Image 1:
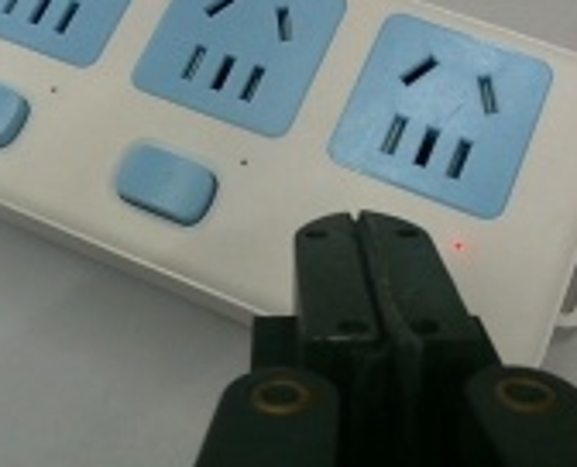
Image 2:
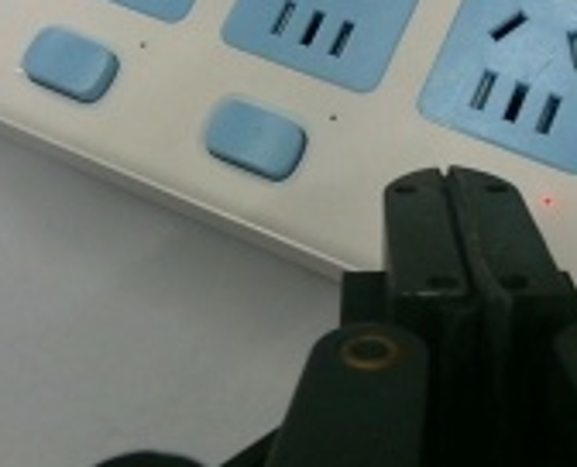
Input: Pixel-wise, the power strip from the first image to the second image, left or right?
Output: Right
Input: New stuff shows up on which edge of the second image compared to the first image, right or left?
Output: Left
